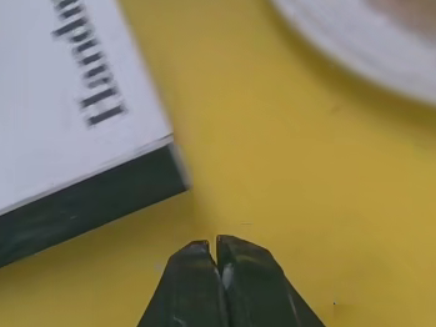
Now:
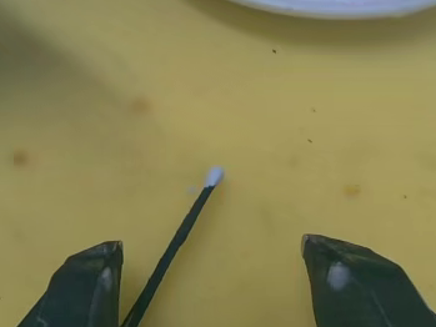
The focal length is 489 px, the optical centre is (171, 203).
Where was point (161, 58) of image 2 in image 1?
[211, 83]
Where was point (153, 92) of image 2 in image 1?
[185, 125]
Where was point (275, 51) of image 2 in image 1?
[335, 111]
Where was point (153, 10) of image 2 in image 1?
[226, 17]
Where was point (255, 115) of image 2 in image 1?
[279, 186]
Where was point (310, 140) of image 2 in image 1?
[323, 236]
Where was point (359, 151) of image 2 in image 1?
[368, 267]
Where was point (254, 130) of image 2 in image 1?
[269, 204]
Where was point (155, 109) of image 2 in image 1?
[180, 146]
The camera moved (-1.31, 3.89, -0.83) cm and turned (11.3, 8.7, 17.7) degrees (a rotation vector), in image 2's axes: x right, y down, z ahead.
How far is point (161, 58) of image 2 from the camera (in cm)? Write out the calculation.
Same point in image 1: (211, 83)
Lens distortion: small
Corrected for the turn = (211, 83) rotated by (-11.3, -8.7, -17.7) degrees = (115, 185)
Disparity in y = 185 - 58 = 127 px
Pixels from centre = 185 - 203 = -18 px
Depth = (focal length * move down - pixels from centre * move ahead) / disparity = (489 * 3.89 - (-18) * (-0.83)) / 127 = (1902.21 - 14.94) / 127 = 1887.27 / 127 = 14.9 cm
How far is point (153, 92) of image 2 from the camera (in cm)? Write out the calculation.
Same point in image 1: (185, 125)
Lens distortion: small
Corrected for the turn = (185, 125) rotated by (-11.3, -8.7, -17.7) degrees = (102, 231)
Disparity in y = 231 - 92 = 139 px
Pixels from centre = 231 - 203 = 28 px
Depth = (focal length * move down - pixels from centre * move ahead) / disparity = (489 * 3.89 - 28 * (-0.83)) / 139 = (1902.21 - (-23.24)) / 139 = 1925.45 / 139 = 13.9 cm
